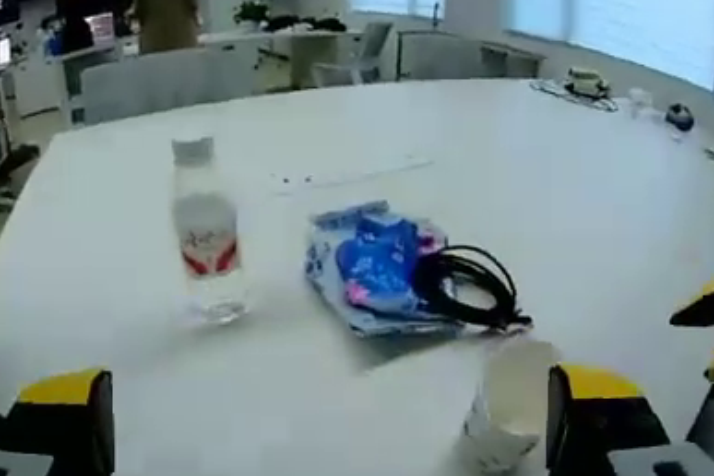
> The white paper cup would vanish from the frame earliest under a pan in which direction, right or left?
Left.
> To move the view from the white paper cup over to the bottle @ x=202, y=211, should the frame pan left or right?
Left.
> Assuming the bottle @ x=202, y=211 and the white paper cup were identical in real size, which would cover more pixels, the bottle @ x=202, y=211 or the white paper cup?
The white paper cup.
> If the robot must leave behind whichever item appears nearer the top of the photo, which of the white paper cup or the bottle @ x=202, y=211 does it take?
The white paper cup.
